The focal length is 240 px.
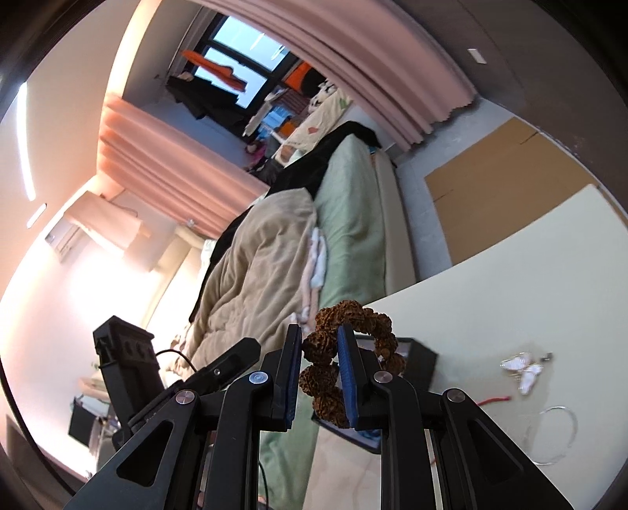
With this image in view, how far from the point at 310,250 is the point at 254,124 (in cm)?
151.5

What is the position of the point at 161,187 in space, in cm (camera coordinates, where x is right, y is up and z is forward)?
(-149.6, 78.7, 186.5)

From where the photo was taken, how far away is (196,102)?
1542mm

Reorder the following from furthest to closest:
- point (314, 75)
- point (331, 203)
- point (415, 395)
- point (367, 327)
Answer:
point (314, 75), point (331, 203), point (367, 327), point (415, 395)

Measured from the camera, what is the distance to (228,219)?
216.0 cm

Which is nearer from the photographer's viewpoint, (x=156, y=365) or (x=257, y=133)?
(x=156, y=365)

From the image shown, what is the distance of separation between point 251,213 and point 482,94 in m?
1.554

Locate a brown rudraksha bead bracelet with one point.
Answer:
[333, 345]

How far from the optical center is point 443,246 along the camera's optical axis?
85.9 cm

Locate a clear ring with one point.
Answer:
(555, 434)

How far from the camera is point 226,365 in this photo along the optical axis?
15.4cm

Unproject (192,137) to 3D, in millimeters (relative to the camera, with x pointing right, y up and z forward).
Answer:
(-1057, 1121, 1623)

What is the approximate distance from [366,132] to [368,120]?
29.6cm

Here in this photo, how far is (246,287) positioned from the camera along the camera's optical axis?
688 millimetres

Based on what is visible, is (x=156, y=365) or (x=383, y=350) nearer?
(x=383, y=350)

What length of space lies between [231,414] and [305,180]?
42.54 inches

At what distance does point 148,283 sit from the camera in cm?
187.2

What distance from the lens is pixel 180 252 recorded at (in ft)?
7.230

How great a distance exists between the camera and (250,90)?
2.004 m
